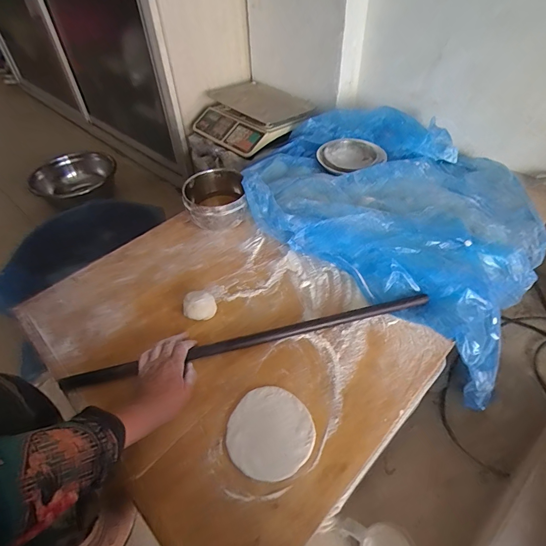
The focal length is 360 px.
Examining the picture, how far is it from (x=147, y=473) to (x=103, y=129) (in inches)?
91.54

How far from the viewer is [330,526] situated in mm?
707

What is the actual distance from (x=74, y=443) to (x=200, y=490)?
191mm

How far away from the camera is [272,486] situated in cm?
50.3

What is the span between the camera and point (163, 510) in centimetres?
49.2

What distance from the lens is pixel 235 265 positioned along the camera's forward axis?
31.50 inches

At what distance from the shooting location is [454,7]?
897 mm

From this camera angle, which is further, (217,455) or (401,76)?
(401,76)

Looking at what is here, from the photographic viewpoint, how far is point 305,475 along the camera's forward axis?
1.678 feet

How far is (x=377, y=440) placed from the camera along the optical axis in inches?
21.19

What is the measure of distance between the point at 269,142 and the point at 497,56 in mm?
629

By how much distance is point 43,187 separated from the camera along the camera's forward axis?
158.4cm

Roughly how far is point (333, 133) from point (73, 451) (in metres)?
1.002

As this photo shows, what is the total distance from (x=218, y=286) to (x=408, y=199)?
1.654ft

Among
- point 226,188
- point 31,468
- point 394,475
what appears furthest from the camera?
point 226,188

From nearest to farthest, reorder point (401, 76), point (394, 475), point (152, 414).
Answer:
point (152, 414) → point (394, 475) → point (401, 76)

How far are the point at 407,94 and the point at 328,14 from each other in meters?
0.339

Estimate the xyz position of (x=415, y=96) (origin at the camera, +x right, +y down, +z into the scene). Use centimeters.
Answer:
(42.5, -52.4, 106.5)

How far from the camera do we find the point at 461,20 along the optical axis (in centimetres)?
89.7

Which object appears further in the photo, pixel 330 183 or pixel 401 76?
pixel 401 76

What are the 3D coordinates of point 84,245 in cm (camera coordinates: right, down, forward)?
(-59.7, -8.9, 113.8)

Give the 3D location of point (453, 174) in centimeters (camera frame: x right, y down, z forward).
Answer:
(50.5, -27.5, 100.3)
